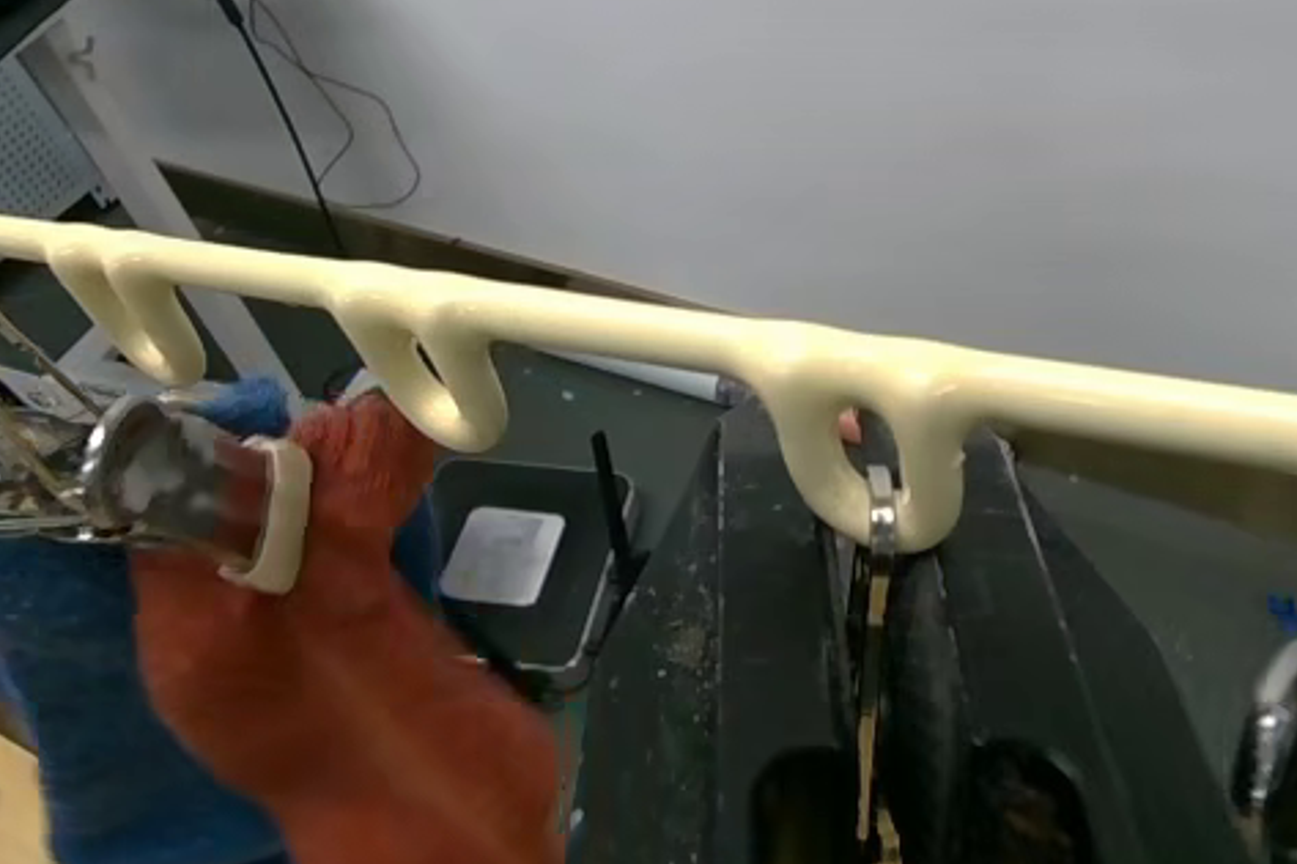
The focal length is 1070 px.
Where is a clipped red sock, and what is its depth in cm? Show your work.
Position in the image: (330, 698)
Edges: (201, 762), (465, 654)
Size in pixels = √((465 − 201)² + (762 − 654)²) = 285 px
Physical size ≈ 4.0 cm
Distance from the camera = focal length × physical size ÷ size in pixels = 1070 × 4.0 ÷ 285 = 15.0 cm
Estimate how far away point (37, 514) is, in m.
0.112
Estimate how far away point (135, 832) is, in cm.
16.6
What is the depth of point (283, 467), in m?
0.126
